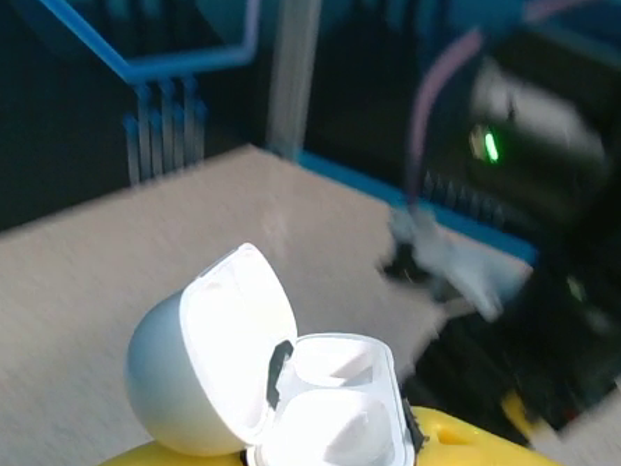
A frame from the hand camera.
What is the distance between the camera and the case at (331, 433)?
roughly 7.3 cm

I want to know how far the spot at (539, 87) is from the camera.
roughly 18.9 cm

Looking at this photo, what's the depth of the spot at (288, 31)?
roughly 80.2 cm

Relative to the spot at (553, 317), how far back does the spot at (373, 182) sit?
roughly 60.4 cm

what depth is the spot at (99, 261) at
roughly 55.8 cm

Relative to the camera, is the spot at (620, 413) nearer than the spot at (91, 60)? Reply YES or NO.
YES

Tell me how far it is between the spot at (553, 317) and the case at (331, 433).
roughly 18.6 cm

